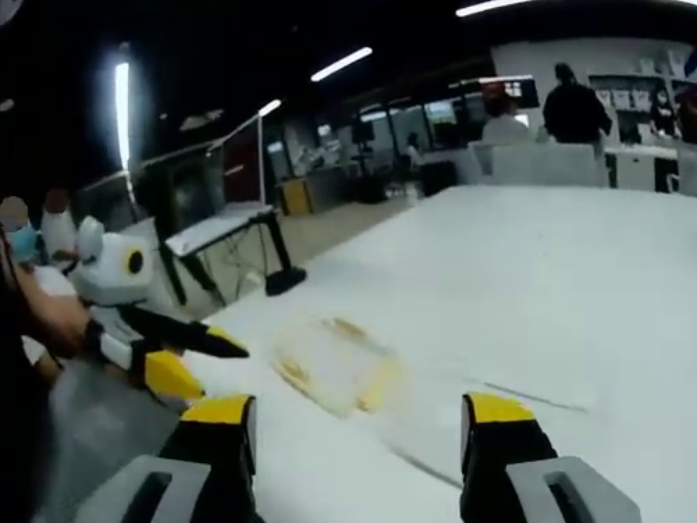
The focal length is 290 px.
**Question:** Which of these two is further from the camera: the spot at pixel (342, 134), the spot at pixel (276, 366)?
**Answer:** The spot at pixel (342, 134).

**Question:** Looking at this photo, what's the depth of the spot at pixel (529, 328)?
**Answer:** 31.1 centimetres.

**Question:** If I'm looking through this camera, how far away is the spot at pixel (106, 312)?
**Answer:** 19.1 centimetres.

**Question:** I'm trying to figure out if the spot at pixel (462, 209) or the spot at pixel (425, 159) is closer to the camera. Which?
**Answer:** The spot at pixel (462, 209).

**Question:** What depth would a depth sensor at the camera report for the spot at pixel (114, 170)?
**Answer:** 343.5 centimetres.

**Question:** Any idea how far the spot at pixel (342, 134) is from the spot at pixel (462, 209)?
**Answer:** 459.3 centimetres.

